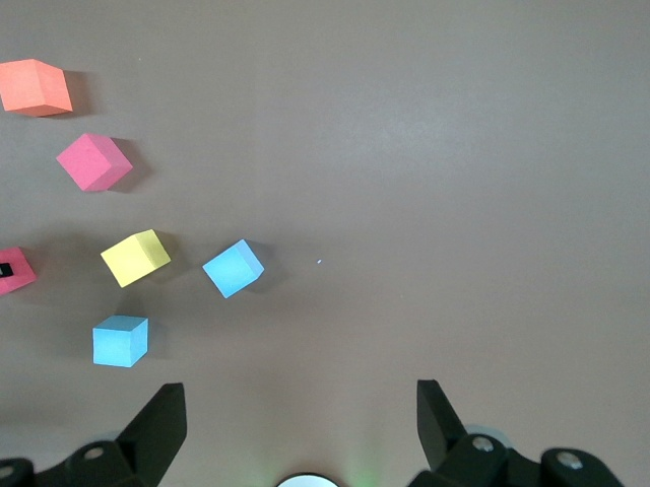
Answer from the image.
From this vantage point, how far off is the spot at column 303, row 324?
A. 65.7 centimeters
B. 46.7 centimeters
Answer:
A
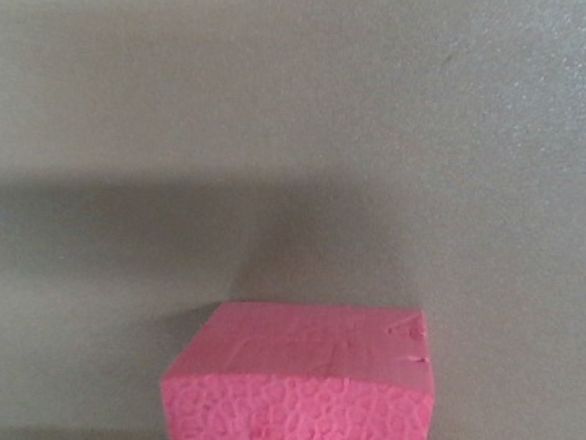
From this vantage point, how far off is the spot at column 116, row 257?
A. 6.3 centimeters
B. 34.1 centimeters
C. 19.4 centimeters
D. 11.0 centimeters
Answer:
C
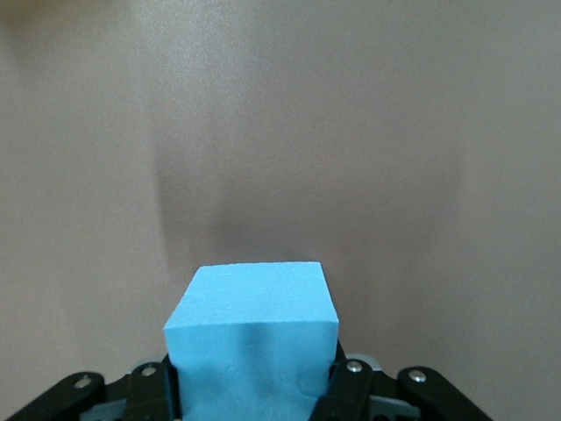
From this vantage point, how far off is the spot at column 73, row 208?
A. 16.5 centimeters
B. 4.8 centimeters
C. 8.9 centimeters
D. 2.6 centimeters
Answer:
A
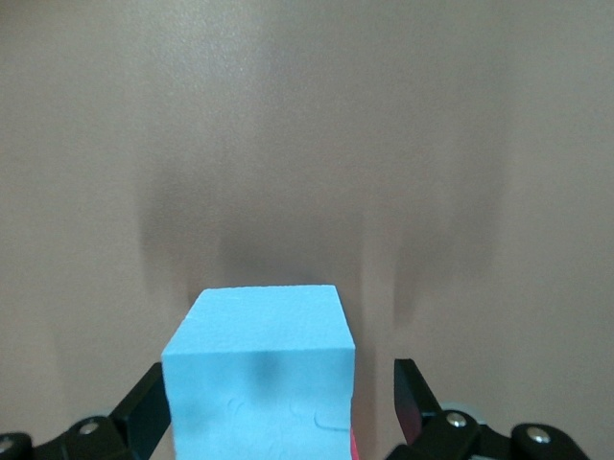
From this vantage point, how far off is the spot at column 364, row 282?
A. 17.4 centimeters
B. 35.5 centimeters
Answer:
A
